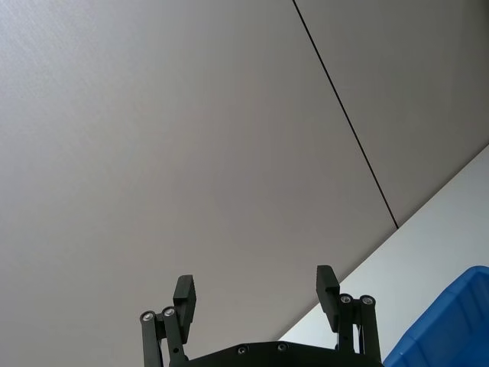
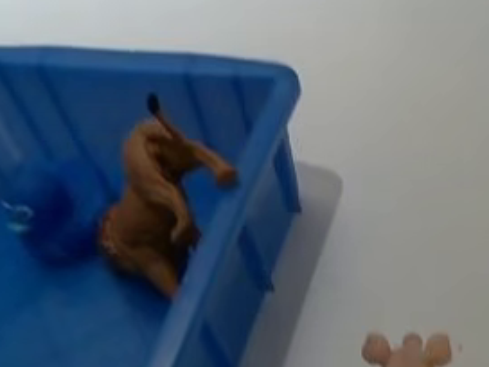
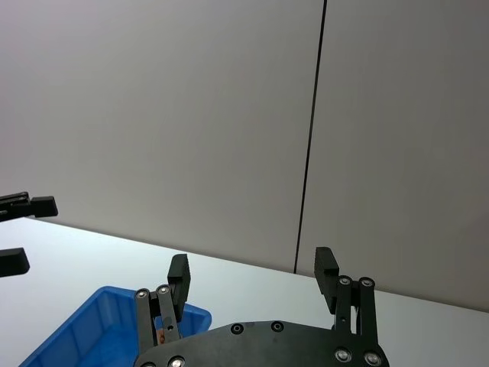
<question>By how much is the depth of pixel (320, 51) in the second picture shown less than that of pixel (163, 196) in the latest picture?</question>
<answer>17.6 cm</answer>
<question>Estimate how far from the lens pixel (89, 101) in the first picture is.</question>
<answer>37.0 cm</answer>
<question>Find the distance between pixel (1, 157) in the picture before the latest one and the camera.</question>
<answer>38.7 cm</answer>
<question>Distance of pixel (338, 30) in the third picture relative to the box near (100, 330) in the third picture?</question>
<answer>54.5 cm</answer>
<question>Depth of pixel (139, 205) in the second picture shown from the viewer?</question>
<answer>28.7 cm</answer>
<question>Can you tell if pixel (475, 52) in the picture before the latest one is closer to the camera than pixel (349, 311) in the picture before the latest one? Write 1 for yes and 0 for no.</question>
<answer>0</answer>
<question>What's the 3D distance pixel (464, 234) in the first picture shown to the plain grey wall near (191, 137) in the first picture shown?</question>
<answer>46.1 cm</answer>
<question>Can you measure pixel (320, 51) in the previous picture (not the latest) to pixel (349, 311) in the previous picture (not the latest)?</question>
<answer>19.1 cm</answer>
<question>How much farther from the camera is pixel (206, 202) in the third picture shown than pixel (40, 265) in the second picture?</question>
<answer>24.0 cm</answer>
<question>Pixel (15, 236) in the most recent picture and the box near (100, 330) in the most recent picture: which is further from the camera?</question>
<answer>pixel (15, 236) in the most recent picture</answer>
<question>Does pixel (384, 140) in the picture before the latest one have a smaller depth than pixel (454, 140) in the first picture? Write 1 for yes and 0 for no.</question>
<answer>1</answer>
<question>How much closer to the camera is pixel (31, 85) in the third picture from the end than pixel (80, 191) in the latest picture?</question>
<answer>32.0 cm</answer>
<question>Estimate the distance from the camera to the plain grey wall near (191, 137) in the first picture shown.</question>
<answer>42.0 cm</answer>
